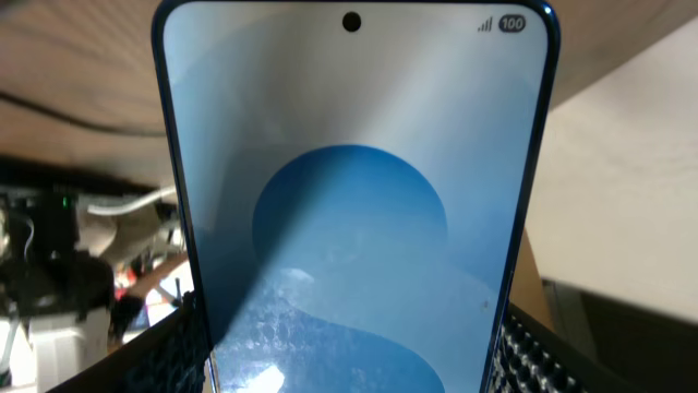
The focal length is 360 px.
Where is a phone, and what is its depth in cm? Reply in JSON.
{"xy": [354, 109], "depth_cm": 7.5}
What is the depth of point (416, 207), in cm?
8.1
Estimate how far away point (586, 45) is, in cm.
38.1
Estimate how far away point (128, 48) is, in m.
0.23
